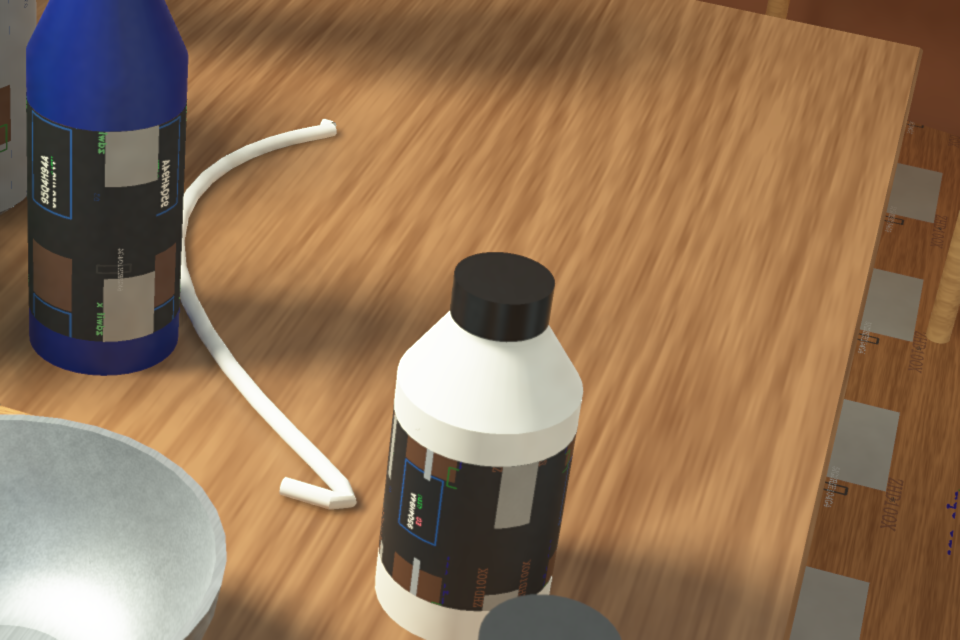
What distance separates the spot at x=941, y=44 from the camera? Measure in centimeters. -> I'd estimate 271.2 cm.
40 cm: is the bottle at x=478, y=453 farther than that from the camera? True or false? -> true
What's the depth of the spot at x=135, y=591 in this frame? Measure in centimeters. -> I'd say 59.2 cm.
